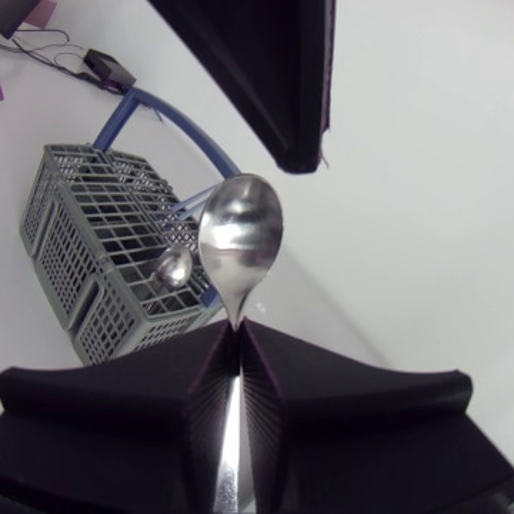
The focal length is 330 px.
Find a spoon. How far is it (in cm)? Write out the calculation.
Position in the image: (242, 244)
Opposite edges: (197, 240), (275, 259)
Apparent size = sqrt((275 - 197)**2 + (259 - 240)**2) = 80 px
Actual size ~ 2.4 cm
Depth = focal length * actual size / apparent size = 330 * 2.4 / 80 = 9.9 cm
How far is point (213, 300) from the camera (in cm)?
26.2
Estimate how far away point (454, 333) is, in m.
0.62
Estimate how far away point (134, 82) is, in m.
1.00
